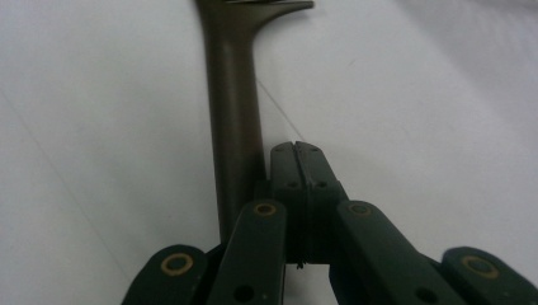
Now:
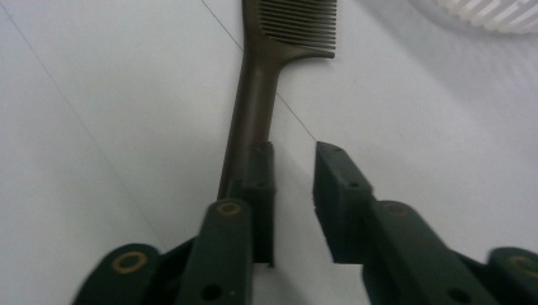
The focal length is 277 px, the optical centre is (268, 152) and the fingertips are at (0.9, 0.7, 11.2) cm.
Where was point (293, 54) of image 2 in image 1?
[264, 15]
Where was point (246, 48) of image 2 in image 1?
[204, 20]
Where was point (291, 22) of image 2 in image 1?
out of view
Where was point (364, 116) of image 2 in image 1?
[362, 106]
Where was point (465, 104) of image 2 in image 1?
[486, 93]
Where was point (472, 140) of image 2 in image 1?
[493, 138]
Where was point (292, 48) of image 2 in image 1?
[261, 9]
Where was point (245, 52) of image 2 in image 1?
[204, 24]
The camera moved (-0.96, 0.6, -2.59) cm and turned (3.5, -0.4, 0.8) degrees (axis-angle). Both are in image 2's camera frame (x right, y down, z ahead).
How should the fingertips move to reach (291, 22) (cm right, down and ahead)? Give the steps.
Same point in image 1: out of view, so can't triangulate
Estimated depth ≈ 14.0 cm
Right of the camera = (x - centre x) · depth / focal length = (291 - 268) · 14.0 / 277 = 1.2 cm
Down from the camera = (y - centre y) · depth / focal length = (22 - 152) · 14.0 / 277 = -6.6 cm
Offset = (right, down, depth) - fingertips = (1.2, -6.6, 14.0) - (0.9, 0.7, 11.2) = (0.3, -7.3, 2.8) cm
If I closed now, would that point be between the fingertips? no
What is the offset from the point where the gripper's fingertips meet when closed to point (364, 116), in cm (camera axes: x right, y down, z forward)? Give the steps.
Same point in image 1: (362, 106)
Lens distortion: small
Without the rotation = (362, 106) rotated by (-3.5, 0.4, -0.8) degrees = (363, 122)
Disparity in y = 122 - 116 = 6 px, too small to triangulate
Estimated depth ≈ 14.0 cm
Right of the camera = (x - centre x) · depth / focal length = (364 - 268) · 14.0 / 277 = 4.9 cm
Down from the camera = (y - centre y) · depth / focal length = (116 - 152) · 14.0 / 277 = -1.8 cm
Offset = (right, down, depth) - fingertips = (4.9, -1.8, 14.0) - (0.9, 0.7, 11.2) = (4.0, -2.5, 2.8) cm
If I closed now, would that point be between the fingertips? no
